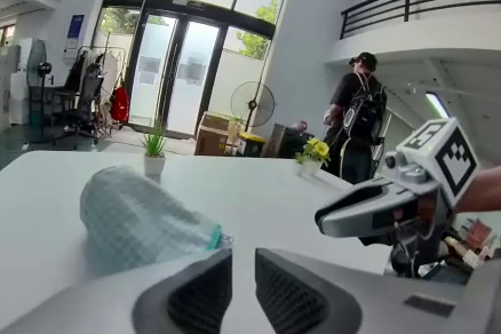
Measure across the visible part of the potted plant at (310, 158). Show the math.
Physical span ≈ 15.4 cm
Opposite edges: (298, 171), (325, 144)
Span in the image = √((325 - 298)² + (171 - 144)²) = 38 px
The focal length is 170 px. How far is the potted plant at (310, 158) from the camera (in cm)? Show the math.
Depth = focal length · physical span / span in the image = 170 · 15.4 / 38 = 68.9 cm
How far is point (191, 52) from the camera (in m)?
2.712
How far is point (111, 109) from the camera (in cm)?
238.4
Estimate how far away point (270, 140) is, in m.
3.010
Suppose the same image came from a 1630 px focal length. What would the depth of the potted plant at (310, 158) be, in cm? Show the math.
Depth = focal length · physical span / span in the image = 1630 · 15.4 / 38 = 660.6 cm
